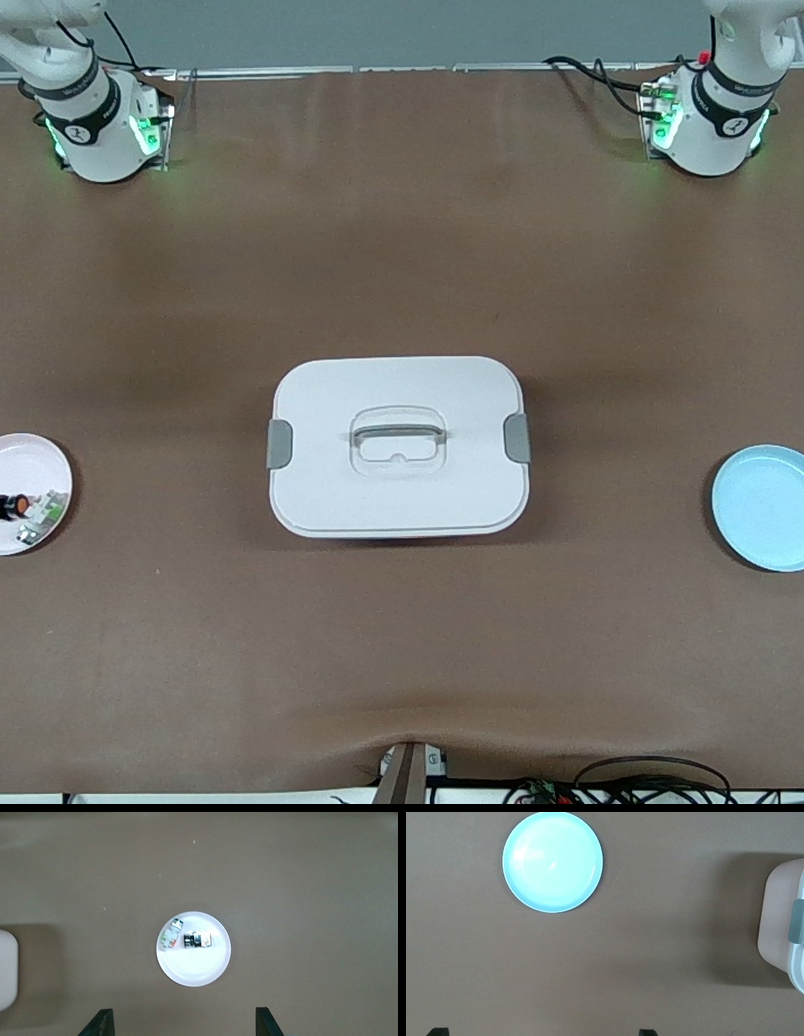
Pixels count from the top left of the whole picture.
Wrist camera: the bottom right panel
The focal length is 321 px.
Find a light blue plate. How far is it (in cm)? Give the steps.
Pixel: (552, 862)
Edges: (502, 861), (603, 861)
Size in pixels = 603 - 502 = 101 px
Physical size ≈ 18.7 cm
Depth = focal length × physical size / size in pixels = 321 × 18.7 / 101 = 59.4 cm
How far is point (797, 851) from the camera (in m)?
0.591
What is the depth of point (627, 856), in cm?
60.2
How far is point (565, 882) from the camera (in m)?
0.609
